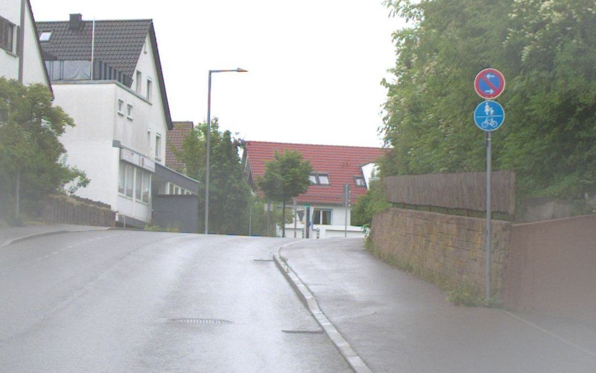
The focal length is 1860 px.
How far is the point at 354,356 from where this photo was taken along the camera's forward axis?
17.9 metres

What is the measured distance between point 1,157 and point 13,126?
1150 millimetres

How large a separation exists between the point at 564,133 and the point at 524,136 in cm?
482

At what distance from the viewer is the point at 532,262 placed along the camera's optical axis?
25.3 meters

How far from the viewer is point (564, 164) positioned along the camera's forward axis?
2669 centimetres

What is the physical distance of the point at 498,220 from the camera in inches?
1086

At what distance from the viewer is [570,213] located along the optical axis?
25493 millimetres

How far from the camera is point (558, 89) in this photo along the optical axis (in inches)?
1025

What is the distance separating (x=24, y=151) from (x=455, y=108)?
22395mm

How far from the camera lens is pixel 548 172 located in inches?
1123

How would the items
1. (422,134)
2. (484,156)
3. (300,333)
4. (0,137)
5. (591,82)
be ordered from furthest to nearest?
(0,137) → (422,134) → (484,156) → (591,82) → (300,333)

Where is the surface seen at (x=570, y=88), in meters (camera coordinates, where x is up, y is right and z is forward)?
(1.28, 3.62, 24.87)

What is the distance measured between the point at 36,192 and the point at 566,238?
43.0 metres

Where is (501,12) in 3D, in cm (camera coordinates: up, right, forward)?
(255, 301, 2774)

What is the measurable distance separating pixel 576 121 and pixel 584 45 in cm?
163

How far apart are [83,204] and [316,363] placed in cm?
5220

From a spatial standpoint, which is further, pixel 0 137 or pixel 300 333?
pixel 0 137

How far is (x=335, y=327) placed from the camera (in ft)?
71.8

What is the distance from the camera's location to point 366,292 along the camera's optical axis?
2731 cm

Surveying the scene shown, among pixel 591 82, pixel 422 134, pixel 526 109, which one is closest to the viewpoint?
pixel 591 82

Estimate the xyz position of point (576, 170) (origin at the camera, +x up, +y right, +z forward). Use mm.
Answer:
(213, 3880, 26089)

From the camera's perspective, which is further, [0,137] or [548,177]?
[0,137]
